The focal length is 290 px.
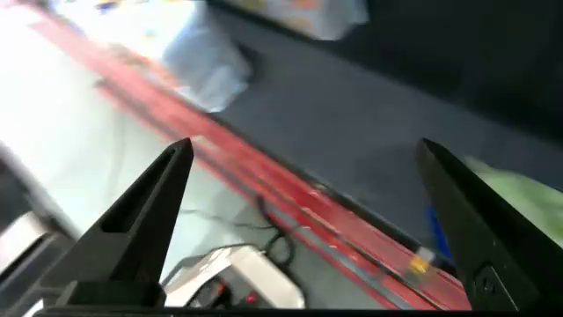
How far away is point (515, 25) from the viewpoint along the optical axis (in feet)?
0.96

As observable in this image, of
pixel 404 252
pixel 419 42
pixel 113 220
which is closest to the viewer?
pixel 113 220

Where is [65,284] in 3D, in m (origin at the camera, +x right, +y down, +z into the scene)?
(-0.049, 0.028, 0.067)

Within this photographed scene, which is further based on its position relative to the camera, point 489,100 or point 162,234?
point 489,100

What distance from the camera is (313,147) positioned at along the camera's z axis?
29.9cm

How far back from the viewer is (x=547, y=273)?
68 mm

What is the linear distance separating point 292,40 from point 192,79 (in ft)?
0.45

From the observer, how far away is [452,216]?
100 millimetres

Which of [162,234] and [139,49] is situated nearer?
[162,234]

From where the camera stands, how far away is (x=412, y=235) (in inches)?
9.61

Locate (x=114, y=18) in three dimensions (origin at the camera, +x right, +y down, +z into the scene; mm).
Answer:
(-165, -144, 293)

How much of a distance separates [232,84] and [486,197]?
11.53 inches

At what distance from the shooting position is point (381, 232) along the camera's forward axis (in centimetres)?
25.6

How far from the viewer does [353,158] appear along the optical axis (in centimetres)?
28.4

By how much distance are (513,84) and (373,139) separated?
0.14 m

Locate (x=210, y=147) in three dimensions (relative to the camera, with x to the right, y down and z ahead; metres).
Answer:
(-0.083, -0.017, 0.354)

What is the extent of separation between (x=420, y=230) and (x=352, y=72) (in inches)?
6.96

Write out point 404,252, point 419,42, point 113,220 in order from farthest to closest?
point 419,42 → point 404,252 → point 113,220

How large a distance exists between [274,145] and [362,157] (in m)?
0.09

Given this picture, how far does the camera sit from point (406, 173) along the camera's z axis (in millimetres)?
266

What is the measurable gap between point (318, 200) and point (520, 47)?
0.810 ft

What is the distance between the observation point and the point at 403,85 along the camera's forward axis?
301mm

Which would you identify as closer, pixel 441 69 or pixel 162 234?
pixel 162 234
